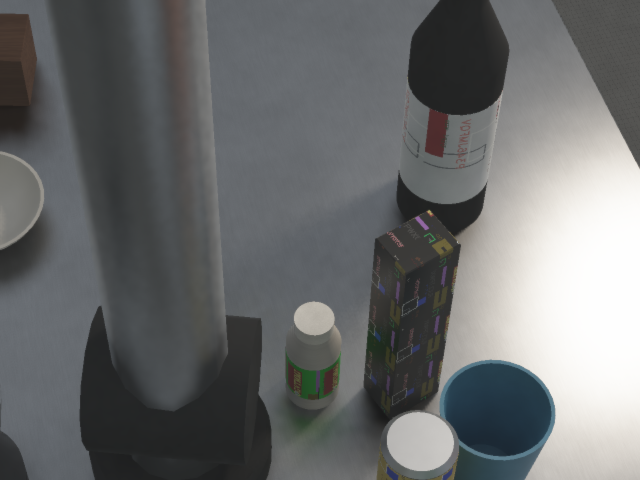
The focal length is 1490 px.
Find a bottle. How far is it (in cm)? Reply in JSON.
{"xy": [313, 357], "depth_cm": 111.1}
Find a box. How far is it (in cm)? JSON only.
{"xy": [409, 312], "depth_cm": 105.0}
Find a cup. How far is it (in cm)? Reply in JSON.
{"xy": [497, 419], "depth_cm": 112.2}
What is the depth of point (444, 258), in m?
1.024
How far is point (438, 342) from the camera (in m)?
1.114
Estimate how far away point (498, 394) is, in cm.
110.2
